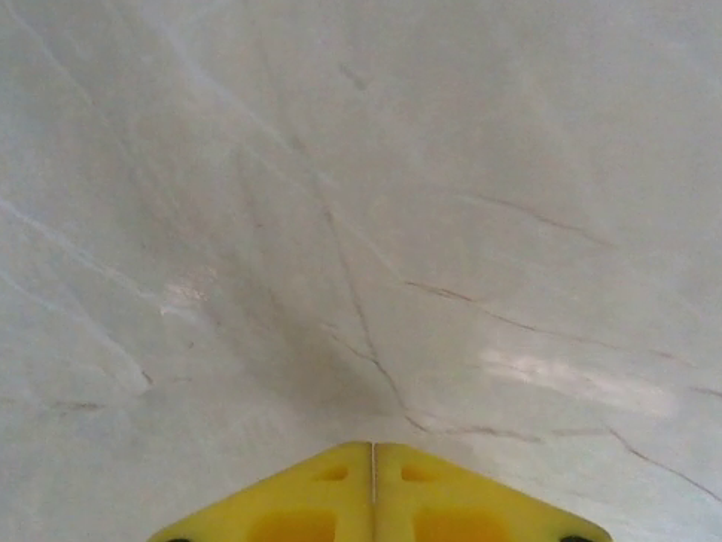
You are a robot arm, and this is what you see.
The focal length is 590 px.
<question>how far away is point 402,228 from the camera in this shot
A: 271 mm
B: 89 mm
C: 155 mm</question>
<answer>B: 89 mm</answer>
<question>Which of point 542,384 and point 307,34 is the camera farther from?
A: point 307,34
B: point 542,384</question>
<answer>B: point 542,384</answer>
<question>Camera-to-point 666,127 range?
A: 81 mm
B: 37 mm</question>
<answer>A: 81 mm</answer>
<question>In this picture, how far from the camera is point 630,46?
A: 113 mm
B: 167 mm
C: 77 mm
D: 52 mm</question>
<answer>C: 77 mm</answer>
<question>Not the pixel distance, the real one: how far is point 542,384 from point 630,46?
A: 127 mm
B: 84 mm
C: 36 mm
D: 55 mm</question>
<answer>D: 55 mm</answer>
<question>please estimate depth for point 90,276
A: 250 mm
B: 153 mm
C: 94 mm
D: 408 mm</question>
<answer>C: 94 mm</answer>
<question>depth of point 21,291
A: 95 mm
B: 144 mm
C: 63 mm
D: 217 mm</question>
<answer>A: 95 mm</answer>
